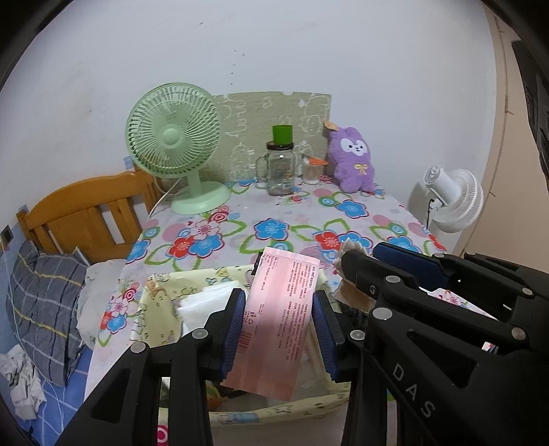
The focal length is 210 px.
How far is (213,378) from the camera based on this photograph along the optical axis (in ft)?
0.213

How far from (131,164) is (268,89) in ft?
1.601

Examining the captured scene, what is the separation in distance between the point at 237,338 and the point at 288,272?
53mm

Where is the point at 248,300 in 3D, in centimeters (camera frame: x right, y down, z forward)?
(-1.6, 3.5, 11.8)

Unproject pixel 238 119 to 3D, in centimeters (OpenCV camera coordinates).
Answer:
(-11.3, -35.7, 54.7)

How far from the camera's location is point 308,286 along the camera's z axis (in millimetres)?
126

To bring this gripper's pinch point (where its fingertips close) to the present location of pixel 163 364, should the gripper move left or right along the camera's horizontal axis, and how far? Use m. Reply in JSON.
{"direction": "left", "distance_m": 0.044}

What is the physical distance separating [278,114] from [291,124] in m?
0.052

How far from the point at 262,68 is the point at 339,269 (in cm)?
61.0

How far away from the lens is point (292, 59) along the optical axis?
1.469ft

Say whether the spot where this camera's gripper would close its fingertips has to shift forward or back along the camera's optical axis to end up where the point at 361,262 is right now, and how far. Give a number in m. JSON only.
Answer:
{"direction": "back", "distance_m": 0.019}

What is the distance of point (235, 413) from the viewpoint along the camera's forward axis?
0.359ft

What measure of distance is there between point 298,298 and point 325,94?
2.134 feet

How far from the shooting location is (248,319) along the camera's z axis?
0.363 ft

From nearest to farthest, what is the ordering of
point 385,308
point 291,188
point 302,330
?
1. point 385,308
2. point 302,330
3. point 291,188

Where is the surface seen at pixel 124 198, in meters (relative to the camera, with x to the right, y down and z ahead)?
(-0.523, -0.140, 0.576)

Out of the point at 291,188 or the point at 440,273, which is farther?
the point at 291,188

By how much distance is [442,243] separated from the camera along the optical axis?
107.7 centimetres

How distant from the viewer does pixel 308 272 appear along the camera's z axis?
0.133 metres

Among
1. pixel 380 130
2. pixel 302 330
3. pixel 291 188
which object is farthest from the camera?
pixel 380 130

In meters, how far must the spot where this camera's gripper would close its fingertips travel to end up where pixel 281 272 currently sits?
0.015

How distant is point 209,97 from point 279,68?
289mm

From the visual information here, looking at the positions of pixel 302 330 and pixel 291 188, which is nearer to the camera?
pixel 302 330

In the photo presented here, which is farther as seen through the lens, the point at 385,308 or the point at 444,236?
the point at 444,236

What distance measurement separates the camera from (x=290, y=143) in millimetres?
494

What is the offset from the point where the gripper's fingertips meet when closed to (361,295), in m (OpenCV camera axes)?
(0.055, 0.001, -0.006)

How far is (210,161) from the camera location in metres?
0.611
